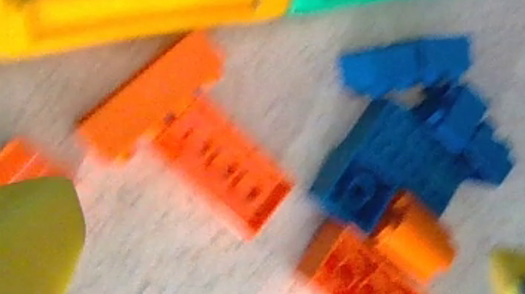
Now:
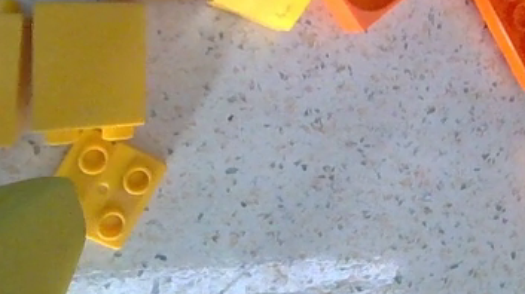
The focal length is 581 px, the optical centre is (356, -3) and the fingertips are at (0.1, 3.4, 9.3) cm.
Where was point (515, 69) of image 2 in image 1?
[228, 219]
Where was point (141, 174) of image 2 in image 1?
out of view
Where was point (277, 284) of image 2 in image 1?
out of view
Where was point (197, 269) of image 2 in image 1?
out of view
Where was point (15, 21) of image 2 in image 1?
out of view
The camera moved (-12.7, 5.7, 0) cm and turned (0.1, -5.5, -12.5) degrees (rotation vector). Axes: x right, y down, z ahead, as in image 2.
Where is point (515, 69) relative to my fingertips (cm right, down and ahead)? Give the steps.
In image 1: (228, 219)
Lens distortion: small
With the camera's turn undone = (228, 219) rotated by (-0.1, 5.5, 12.5) degrees = (241, 189)
Disparity in x = 241 - 515 = -274 px
Pixels from centre = 241 - 356 = -115 px
Depth = (focal length * move right - pixels from centre * move ahead) / disparity = (581 * (-12.7) - (-115) * 0) / (-274) = (-7378.7 - 0) / (-274) = -7378.7 / (-274) = 26.9 cm
Right of the camera = (x - centre x) * depth / focal length = (515 - 356) * 26.9 / 581 = 7.4 cm
Down from the camera = (y - centre y) * depth / focal length = (69 - (-3)) * 26.9 / 581 = 3.3 cm
Offset = (right, down, depth) - fingertips = (7.4, 3.3, 26.9) - (0.1, 3.4, 9.3) = (7.3, -0.1, 17.6) cm
If I closed now, would that point be between the fingertips? no
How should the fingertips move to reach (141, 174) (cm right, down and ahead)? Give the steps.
In image 1: out of view, so can't triangulate
Depth ≈ 19.7 cm
Right of the camera = (x - centre x) * depth / focal length = (141 - 356) * 19.7 / 581 = -7.3 cm
Down from the camera = (y - centre y) * depth / focal length = (174 - (-3)) * 19.7 / 581 = 6.0 cm
Offset = (right, down, depth) - fingertips = (-7.3, 6.0, 19.7) - (0.1, 3.4, 9.3) = (-7.4, 2.6, 10.4) cm
If I closed now, would that point be between the fingertips? no
